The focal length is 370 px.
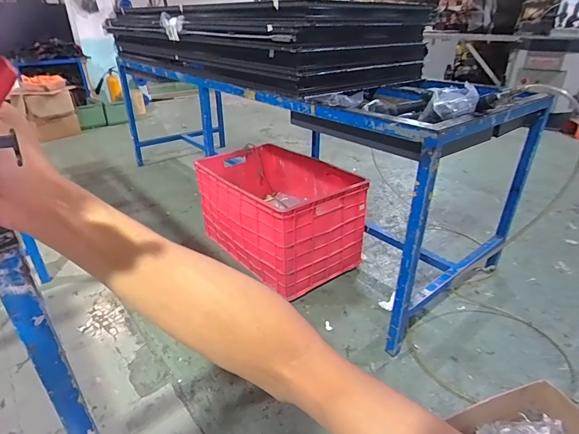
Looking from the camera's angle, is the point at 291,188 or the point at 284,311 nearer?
the point at 284,311

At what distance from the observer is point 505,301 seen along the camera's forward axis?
4.269 ft

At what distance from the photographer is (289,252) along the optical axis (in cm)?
136.5

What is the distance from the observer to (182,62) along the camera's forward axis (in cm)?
178.0

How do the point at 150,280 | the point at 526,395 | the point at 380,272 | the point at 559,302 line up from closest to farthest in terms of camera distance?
the point at 150,280, the point at 526,395, the point at 559,302, the point at 380,272

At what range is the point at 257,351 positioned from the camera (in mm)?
302

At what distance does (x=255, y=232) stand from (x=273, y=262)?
0.137 meters

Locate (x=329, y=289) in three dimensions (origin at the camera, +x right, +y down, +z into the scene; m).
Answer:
(0.163, 0.294, 1.486)

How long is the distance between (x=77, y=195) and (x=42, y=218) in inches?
1.17

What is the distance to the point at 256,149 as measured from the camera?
1941 millimetres

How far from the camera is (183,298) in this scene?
0.972 feet

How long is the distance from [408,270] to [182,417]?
2.543 feet

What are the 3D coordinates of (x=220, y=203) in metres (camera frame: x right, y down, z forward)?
(-0.302, -0.059, 1.606)

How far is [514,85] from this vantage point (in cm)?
225.7

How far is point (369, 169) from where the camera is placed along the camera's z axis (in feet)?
8.508

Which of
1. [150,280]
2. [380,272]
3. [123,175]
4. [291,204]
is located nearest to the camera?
[150,280]

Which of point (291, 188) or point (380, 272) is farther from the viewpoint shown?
point (291, 188)

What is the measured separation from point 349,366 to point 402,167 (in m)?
2.085

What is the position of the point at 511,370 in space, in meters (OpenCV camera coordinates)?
(0.651, 0.449, 1.074)

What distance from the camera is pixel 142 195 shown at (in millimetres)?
2296

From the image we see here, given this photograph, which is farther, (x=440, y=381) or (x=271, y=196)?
(x=271, y=196)

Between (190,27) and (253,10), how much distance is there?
43.5cm

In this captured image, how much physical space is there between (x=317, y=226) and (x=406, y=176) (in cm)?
107.6
